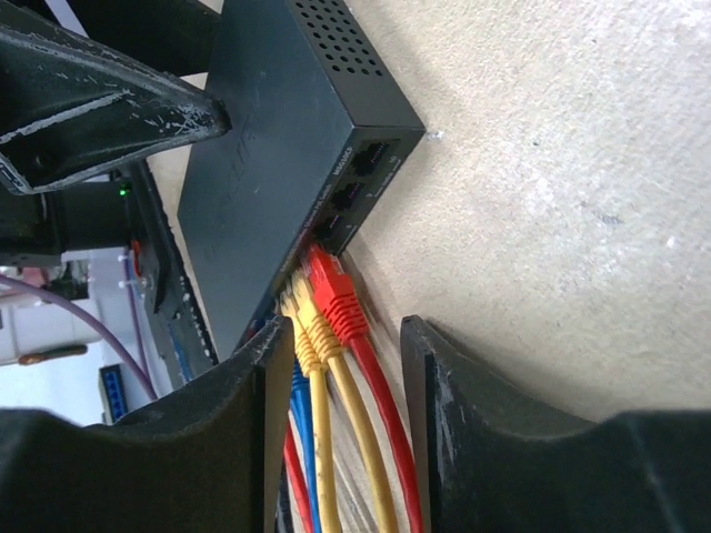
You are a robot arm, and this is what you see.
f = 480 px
Operator: Say the depth of point (279, 116). Report lengths in mm. Number only.
Robot: 157
Operator: From this vantage point, how far off is point (354, 151), in mm? Number only.
Robot: 131
Operator: How far is point (261, 262) from me, looking through this camera, in mm? Number only.
Robot: 182
Operator: So how far away from us is point (462, 415) in this picture, in mm? Number only.
Robot: 75
